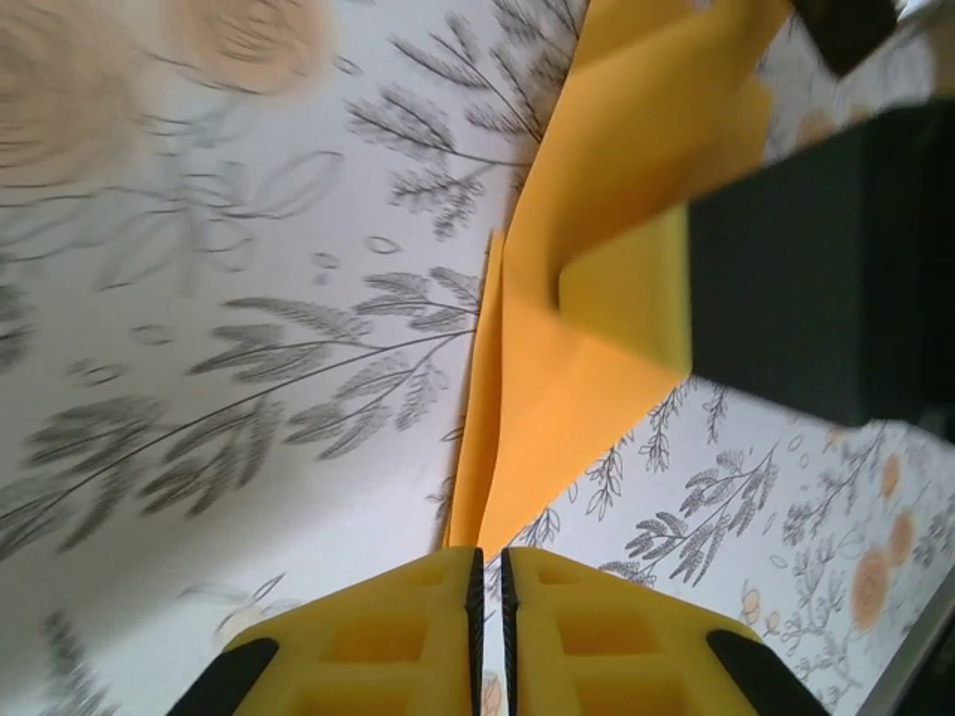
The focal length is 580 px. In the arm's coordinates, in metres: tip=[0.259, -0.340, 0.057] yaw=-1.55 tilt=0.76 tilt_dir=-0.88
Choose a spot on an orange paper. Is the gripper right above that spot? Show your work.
Orange paper: at (661, 118)
Spot straight below the gripper: (379, 516)
Error right in the picture ≈ 0.089 m
Error up in the picture ≈ 0.103 m
Picture right, in the arm's axes = (cos(yaw), sin(yaw)) = (cos(-1.55), sin(-1.55)) = (0.021, -1.000)
Picture up, in the arm's axes = (-sin(yaw), cos(yaw)) = (1.000, 0.021)
Move = error right × picture right + error up × picture up = 0.089 × (0.021, -1.000) + 0.103 × (1.000, 0.021) = (0.105, -0.087) m
Goal = tip + move = (0.259, -0.340) + (0.105, -0.087) = (0.364, -0.427) m
Distance to move = √(0.105² + (-0.087)²) = 0.136 m
Lined up (within 0.02 m)? 0.136 ≥ 0.02, so no
